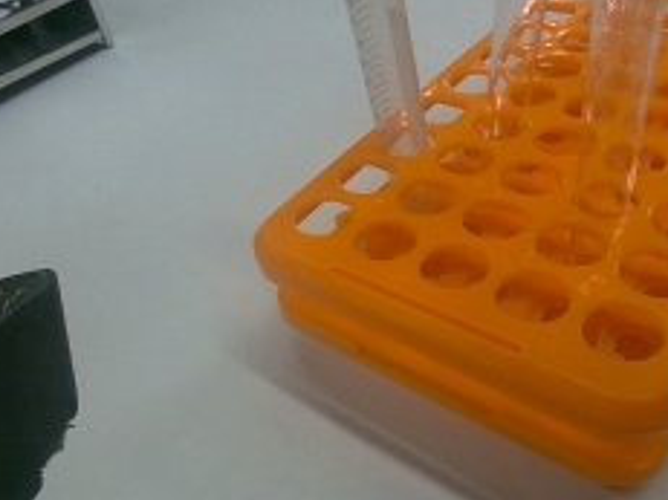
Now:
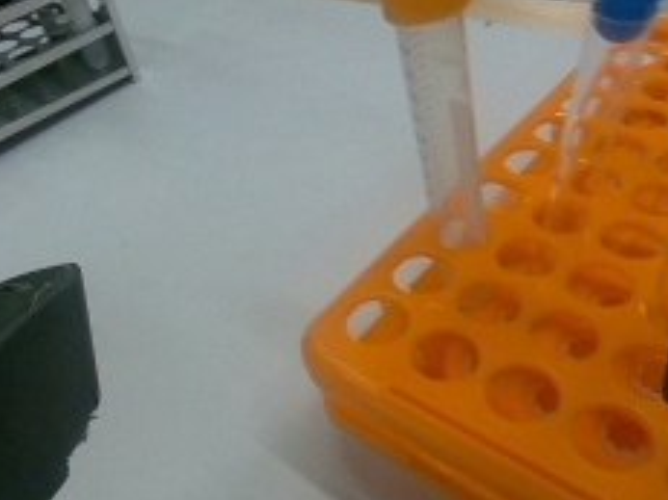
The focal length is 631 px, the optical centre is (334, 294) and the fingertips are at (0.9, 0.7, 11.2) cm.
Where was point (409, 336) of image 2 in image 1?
[352, 227]
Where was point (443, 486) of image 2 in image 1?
[386, 367]
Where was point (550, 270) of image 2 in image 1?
[486, 168]
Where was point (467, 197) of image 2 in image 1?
[409, 110]
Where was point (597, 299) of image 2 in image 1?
[527, 190]
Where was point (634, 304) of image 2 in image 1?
[561, 192]
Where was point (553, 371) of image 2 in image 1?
[483, 248]
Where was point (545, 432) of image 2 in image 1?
[472, 295]
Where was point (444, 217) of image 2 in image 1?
[389, 128]
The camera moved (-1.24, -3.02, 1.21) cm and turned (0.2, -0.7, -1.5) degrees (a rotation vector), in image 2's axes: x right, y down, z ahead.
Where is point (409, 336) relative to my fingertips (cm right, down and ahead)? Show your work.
In image 1: (352, 227)
Lens distortion: small
With the camera's turn undone = (352, 227) rotated by (-0.2, 0.7, 1.5) degrees = (361, 230)
Shift in y = 230 − 336 = -106 px
Pixels from centre = 230 − 294 = -64 px
Depth = (focal length × move down − pixels from centre × move ahead) ÷ shift = (631 × (-3.02) − (-64) × 1.21) ÷ (-106) = (-1905.62 − (-77.44)) ÷ (-106) = -1828.18 ÷ (-106) = 17.2 cm
Right of the camera = (x − centre x) × depth ÷ focal length = (409 − 334) × 17.2 ÷ 631 = 2.0 cm
Down from the camera = (y − centre y) × depth ÷ focal length = (336 − 294) × 17.2 ÷ 631 = 1.1 cm
Offset = (right, down, depth) − fingertips = (2.0, 1.1, 17.2) − (0.9, 0.7, 11.2) = (1.1, 0.4, 6.0) cm
Between the fingers? no
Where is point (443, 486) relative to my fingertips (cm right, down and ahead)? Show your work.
In image 1: (386, 367)
Lens distortion: small
With the camera's turn undone = (386, 367) rotated by (-0.2, 0.7, 1.5) degrees = (392, 371)
Shift in y = 371 − 486 = -115 px
Pixels from centre = 371 − 294 = 77 px
Depth = (focal length × move down − pixels from centre × move ahead) ÷ shift = (631 × (-3.02) − 77 × 1.21) ÷ (-115) = (-1905.62 − 93.17) ÷ (-115) = -1998.79 ÷ (-115) = 17.4 cm
Right of the camera = (x − centre x) × depth ÷ focal length = (443 − 334) × 17.4 ÷ 631 = 3.0 cm
Down from the camera = (y − centre y) × depth ÷ focal length = (486 − 294) × 17.4 ÷ 631 = 5.3 cm
Offset = (right, down, depth) − fingertips = (3.0, 5.3, 17.4) − (0.9, 0.7, 11.2) = (2.1, 4.6, 6.2) cm
Between the fingers? no
